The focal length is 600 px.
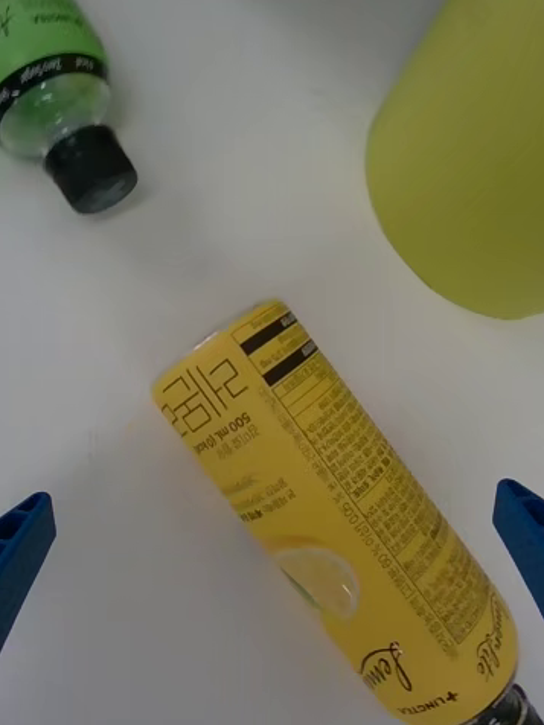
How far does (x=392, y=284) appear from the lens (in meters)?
0.310

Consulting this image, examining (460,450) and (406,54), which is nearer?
(460,450)

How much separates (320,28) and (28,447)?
0.907 feet

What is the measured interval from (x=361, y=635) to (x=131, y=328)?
5.99 inches

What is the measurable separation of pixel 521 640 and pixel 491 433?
9.8 centimetres

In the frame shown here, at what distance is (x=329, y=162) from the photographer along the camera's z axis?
0.315m

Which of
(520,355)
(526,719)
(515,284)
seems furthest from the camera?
(520,355)

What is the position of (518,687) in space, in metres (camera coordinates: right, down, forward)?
(0.097, 0.128, 0.239)

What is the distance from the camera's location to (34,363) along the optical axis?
245 mm

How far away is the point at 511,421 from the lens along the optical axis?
1.032 ft

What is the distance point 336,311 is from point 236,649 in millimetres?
156

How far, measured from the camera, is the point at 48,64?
21.4 cm

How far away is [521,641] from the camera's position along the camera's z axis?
11.33 inches

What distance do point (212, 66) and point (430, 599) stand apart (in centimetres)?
27.0

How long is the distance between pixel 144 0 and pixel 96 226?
0.133m

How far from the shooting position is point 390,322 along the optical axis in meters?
0.304

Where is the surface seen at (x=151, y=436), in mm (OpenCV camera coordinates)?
(-51, 31, 254)

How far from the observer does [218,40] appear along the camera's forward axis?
0.310 meters

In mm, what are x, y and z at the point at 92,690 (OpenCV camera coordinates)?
(-67, 122, 227)

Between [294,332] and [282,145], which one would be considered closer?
[294,332]

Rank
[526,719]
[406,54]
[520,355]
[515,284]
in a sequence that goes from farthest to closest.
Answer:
[406,54]
[520,355]
[515,284]
[526,719]

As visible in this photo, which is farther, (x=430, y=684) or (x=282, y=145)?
(x=282, y=145)

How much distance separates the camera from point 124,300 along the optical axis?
0.263m
